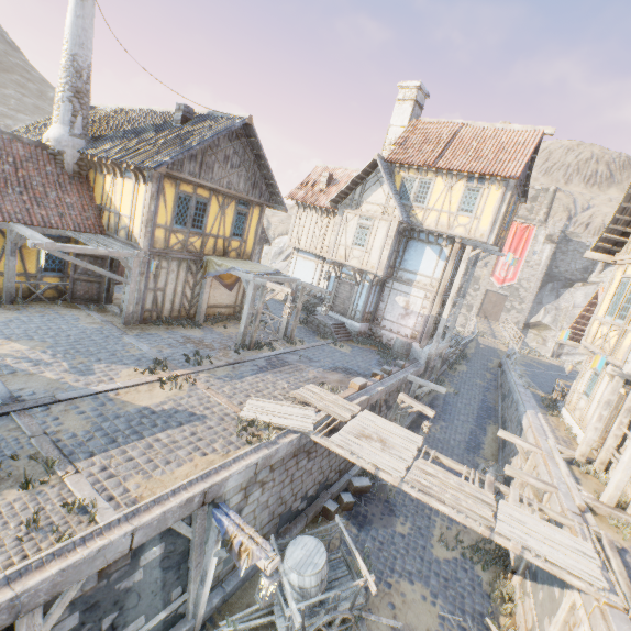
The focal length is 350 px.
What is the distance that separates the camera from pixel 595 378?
14745mm

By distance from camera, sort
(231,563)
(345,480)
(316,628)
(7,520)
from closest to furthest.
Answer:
1. (7,520)
2. (316,628)
3. (231,563)
4. (345,480)

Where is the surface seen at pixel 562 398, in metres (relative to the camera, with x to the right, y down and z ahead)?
(12.89, 4.32, 17.86)

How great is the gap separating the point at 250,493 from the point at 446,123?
20327 millimetres

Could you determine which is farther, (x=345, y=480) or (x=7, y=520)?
(x=345, y=480)

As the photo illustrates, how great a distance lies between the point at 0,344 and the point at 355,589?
11.3 m

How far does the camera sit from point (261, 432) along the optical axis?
9203mm

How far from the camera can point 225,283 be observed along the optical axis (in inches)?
669

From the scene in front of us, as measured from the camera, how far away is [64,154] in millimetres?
14375

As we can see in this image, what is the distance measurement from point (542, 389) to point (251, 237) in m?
18.8

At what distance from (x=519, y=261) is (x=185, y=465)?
50.4 meters

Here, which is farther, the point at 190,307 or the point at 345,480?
the point at 190,307

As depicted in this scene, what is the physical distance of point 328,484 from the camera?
11.9 metres

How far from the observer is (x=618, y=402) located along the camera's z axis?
511 inches

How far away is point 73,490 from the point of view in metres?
6.18

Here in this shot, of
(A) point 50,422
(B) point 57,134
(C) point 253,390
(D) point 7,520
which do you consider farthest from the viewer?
(B) point 57,134

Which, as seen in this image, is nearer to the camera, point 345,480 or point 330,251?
point 345,480

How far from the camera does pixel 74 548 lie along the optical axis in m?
5.24

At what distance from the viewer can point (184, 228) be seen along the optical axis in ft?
47.4

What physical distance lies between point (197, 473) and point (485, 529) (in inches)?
245

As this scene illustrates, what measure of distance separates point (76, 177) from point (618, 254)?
20.6m

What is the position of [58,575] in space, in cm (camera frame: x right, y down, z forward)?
(-346, 351, 487)

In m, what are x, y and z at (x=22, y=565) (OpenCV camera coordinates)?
(-3.89, 3.33, 4.81)
